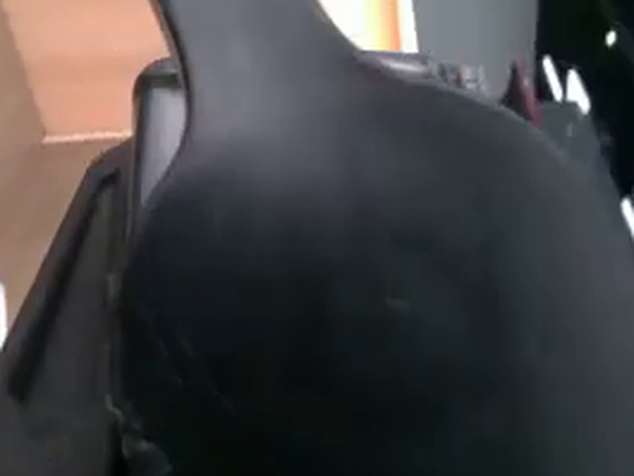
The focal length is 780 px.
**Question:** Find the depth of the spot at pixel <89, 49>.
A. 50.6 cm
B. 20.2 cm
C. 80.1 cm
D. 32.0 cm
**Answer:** C

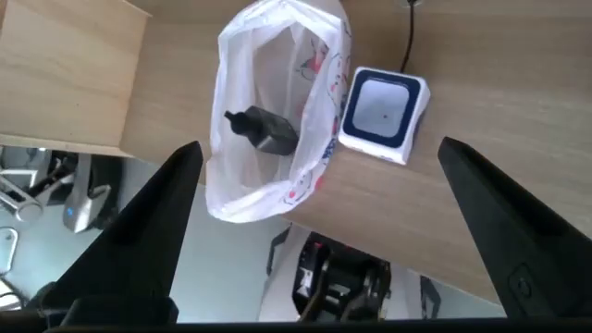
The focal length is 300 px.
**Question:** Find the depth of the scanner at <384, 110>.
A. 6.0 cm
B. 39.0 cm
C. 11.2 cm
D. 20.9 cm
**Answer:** B

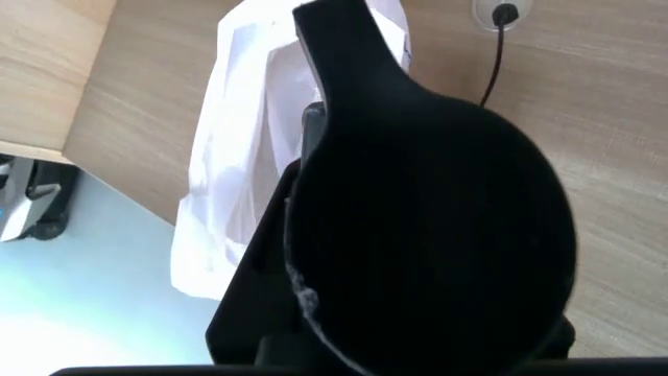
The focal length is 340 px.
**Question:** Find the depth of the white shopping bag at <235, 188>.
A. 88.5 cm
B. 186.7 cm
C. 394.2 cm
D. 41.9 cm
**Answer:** D

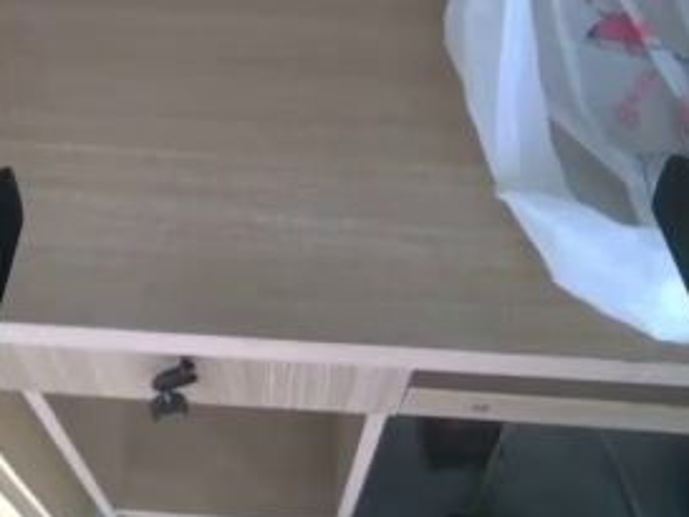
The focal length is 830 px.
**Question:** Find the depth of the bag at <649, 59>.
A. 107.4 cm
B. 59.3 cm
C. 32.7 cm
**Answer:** B

